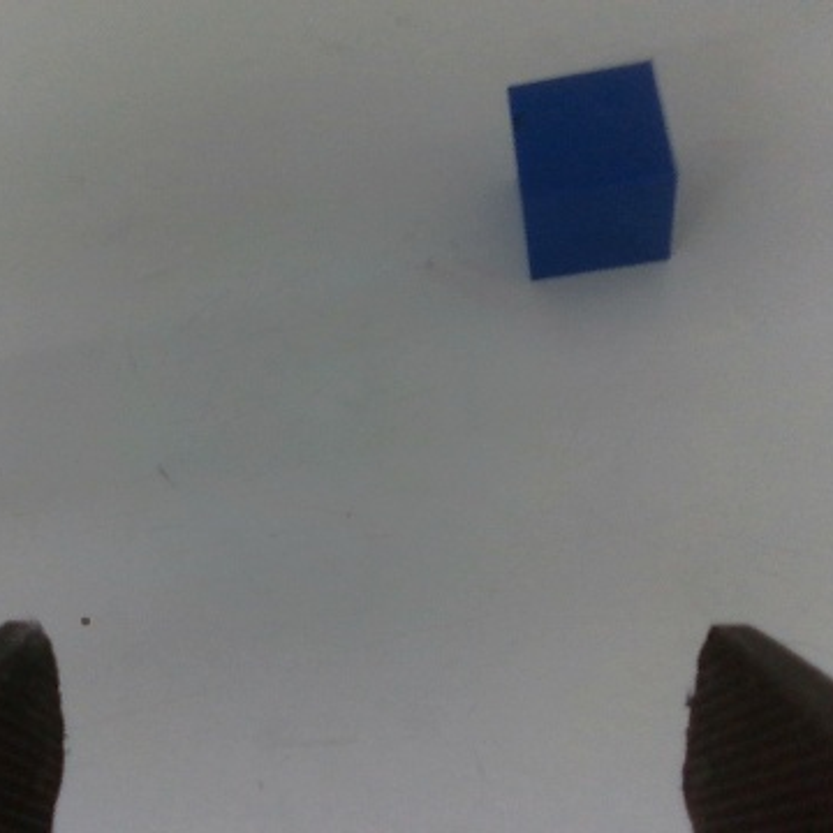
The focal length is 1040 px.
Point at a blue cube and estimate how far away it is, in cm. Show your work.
Position in the image: (593, 158)
Endpoints: (580, 74), (610, 266)
Span in the image = sqrt((610 - 580)^2 + (266 - 74)^2) = 194 px
Real span: about 7.0 cm
Depth = focal length * real span / span in the image = 1040 * 7.0 / 194 = 37.5 cm
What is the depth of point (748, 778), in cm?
10.3
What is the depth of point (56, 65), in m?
0.537
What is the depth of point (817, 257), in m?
0.379
